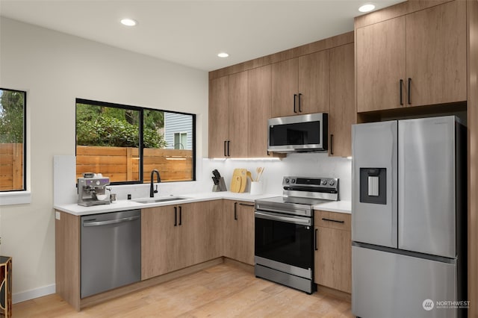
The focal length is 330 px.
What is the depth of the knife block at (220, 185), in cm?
464.1
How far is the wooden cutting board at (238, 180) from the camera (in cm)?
447.3
